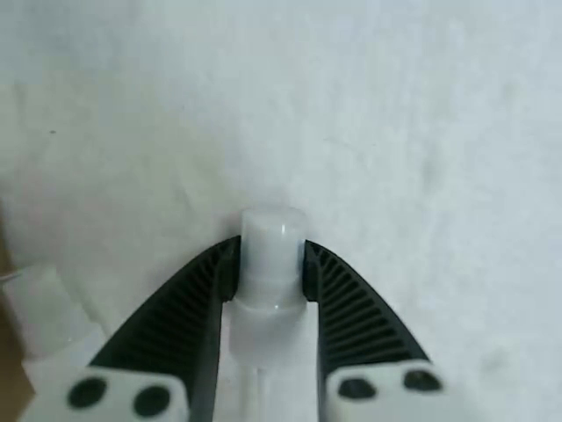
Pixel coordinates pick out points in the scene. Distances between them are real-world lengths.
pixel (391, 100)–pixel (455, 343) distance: 95 mm
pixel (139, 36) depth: 132 mm
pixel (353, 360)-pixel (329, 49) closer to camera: pixel (353, 360)
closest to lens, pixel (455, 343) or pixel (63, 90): pixel (63, 90)
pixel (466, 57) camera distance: 139 mm
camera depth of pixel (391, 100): 141 mm
